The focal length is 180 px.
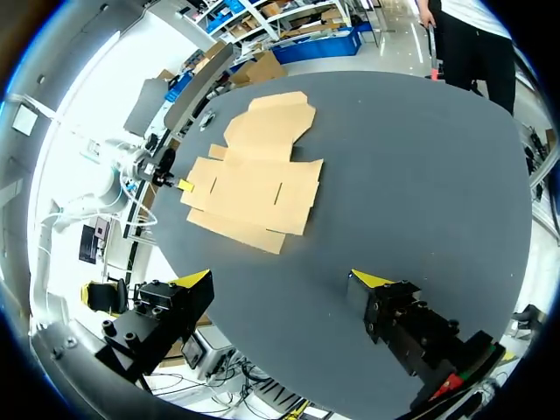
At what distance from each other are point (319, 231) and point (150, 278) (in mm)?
2887

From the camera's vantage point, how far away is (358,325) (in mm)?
206

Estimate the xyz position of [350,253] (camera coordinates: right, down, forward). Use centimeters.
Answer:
(9.9, 6.2, 24.9)

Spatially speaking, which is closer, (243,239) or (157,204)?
(243,239)

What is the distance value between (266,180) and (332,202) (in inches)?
5.66

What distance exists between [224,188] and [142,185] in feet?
3.963

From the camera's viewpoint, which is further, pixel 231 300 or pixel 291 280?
pixel 231 300

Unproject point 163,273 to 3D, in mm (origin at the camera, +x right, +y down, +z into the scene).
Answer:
(-1506, 803, 1896)

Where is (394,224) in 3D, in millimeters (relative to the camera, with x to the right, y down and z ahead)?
(160, 20, 227)

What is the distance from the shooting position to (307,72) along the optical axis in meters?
1.648

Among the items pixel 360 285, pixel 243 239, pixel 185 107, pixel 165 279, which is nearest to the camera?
pixel 360 285

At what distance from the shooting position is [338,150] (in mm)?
312

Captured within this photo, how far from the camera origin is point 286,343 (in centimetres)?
24.5

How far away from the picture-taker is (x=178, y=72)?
2.180 metres

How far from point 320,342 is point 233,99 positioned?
2.606ft

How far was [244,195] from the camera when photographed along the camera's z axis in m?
0.380

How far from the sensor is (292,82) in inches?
18.12

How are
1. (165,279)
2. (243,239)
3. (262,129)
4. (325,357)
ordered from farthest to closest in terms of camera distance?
(165,279)
(262,129)
(243,239)
(325,357)

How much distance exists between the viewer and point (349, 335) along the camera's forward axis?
8.09 inches

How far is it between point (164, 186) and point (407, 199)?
0.839 metres

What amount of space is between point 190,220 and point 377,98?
1.830ft

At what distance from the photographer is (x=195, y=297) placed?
85 millimetres
